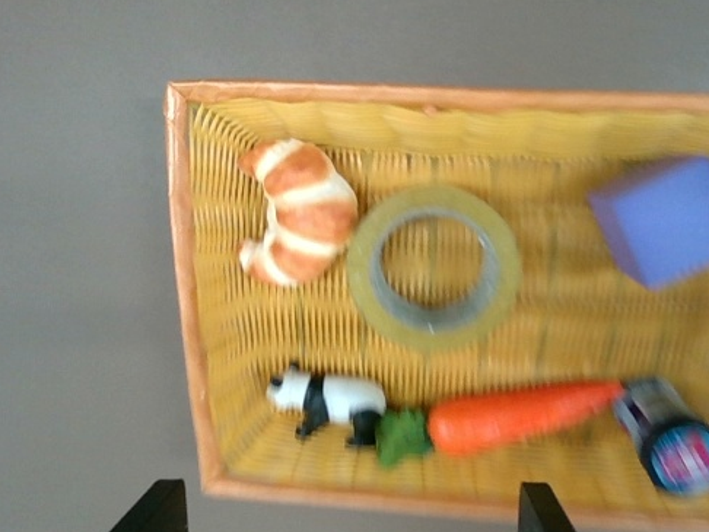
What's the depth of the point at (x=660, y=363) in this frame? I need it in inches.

15.7in

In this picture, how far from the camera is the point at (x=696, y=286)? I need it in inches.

15.1in

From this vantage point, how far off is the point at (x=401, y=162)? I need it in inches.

15.8in

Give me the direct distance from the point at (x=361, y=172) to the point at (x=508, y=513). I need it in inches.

10.3in

